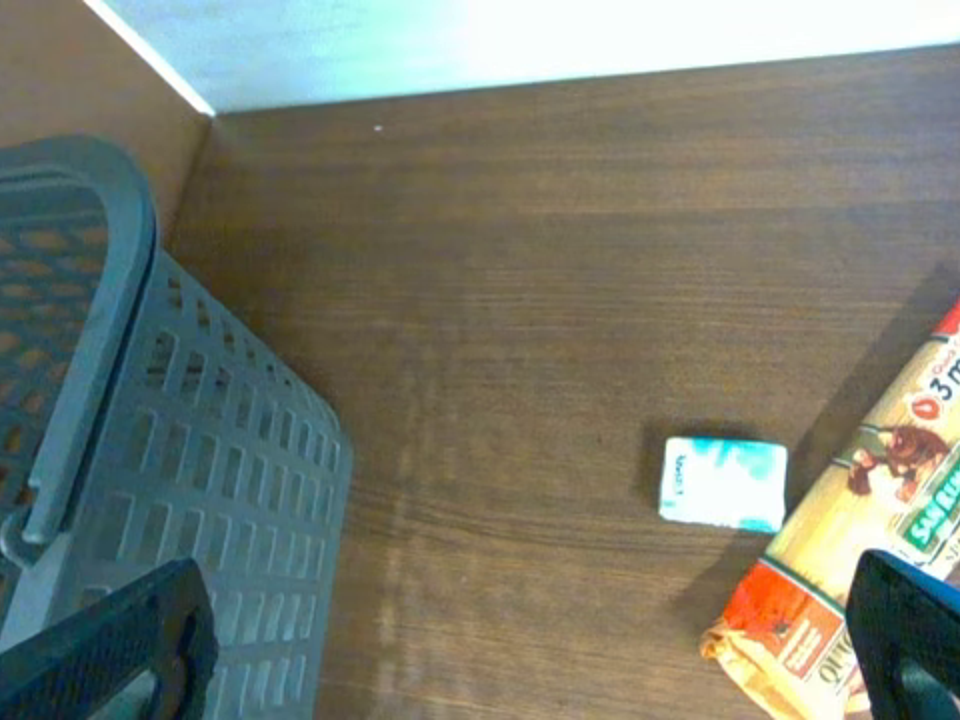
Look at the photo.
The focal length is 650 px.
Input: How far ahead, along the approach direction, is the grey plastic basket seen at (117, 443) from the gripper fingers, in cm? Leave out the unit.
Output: 13.9
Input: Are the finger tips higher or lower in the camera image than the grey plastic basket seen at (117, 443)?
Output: lower
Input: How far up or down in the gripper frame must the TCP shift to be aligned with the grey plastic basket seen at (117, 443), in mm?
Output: down 66
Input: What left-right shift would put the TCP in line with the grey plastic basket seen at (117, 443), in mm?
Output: left 161
